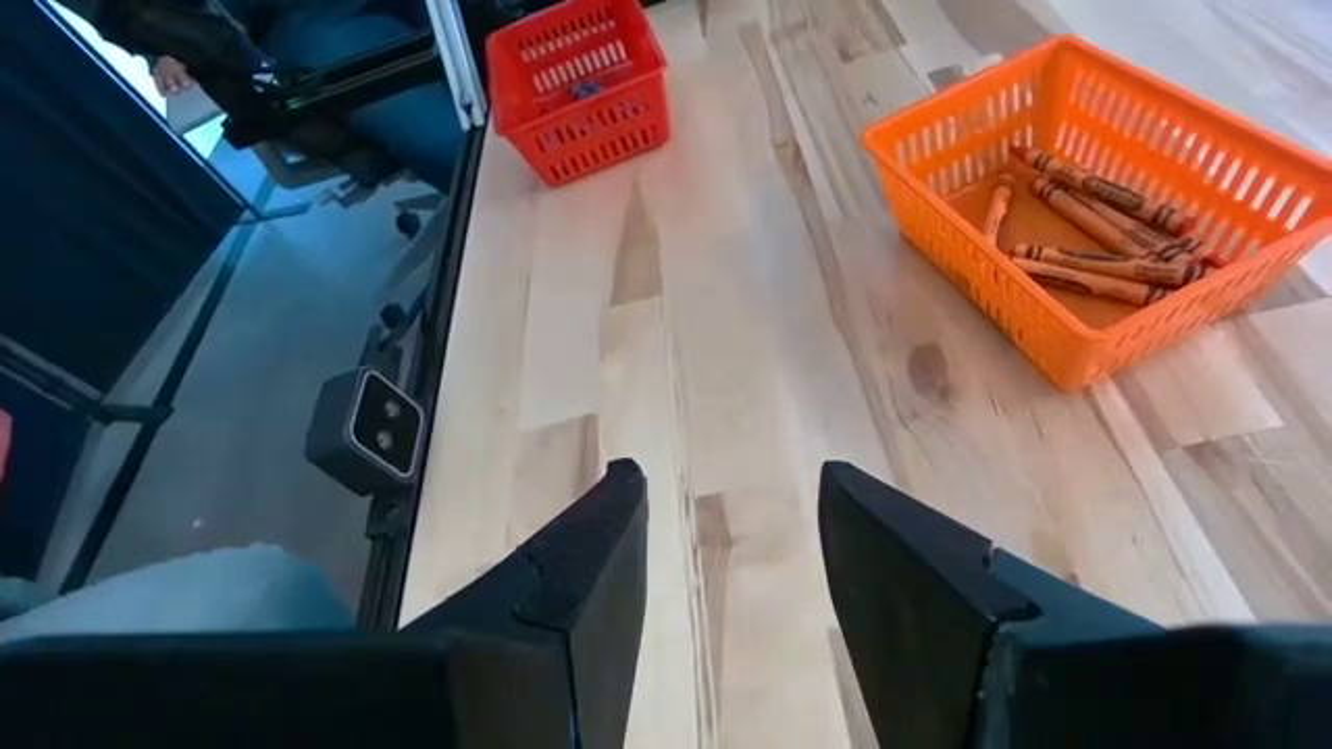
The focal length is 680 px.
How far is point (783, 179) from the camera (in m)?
0.400
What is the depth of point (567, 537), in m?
0.075
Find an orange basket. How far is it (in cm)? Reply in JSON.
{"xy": [1062, 100], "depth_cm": 32.4}
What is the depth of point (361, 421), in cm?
30.7
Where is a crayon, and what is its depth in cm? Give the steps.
Pixel: (1158, 215)
Edges: (1011, 154), (1193, 226)
Apparent size = √((1193 - 1011)² + (226 - 154)²) = 196 px
True size ≈ 8.8 cm
Depth = focal length × true size / apparent size = 680 × 8.8 / 196 = 30.5 cm
